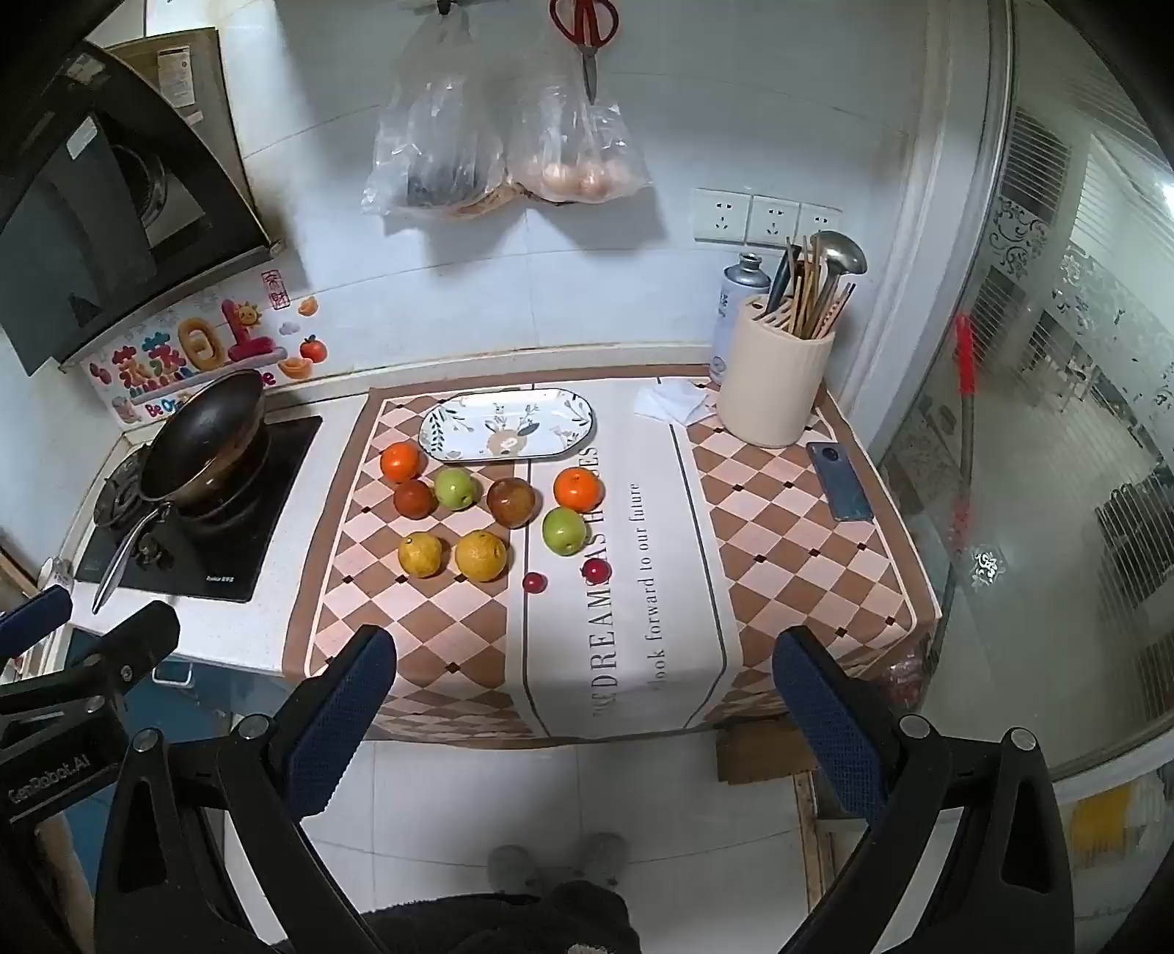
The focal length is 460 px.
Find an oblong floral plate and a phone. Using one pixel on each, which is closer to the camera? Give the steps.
Oblong floral plate: at (508, 426), depth ≈ 72.5 cm
Phone: at (841, 481), depth ≈ 63.0 cm
Depths: 63.0 < 72.5
Answer: phone
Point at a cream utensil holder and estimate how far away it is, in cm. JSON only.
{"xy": [775, 382], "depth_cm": 59.3}
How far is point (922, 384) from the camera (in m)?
0.649
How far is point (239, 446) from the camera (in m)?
0.559
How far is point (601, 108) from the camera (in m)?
0.414
